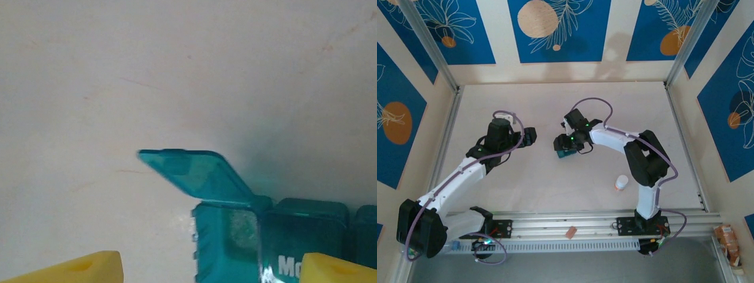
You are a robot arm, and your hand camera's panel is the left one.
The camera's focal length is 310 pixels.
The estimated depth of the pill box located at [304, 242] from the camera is 10.0 cm.
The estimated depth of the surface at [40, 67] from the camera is 19.4 cm.
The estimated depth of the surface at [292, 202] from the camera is 11.5 cm.
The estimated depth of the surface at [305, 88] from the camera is 11.7 cm.
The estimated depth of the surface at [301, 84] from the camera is 11.7 cm.
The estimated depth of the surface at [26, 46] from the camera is 19.9 cm.
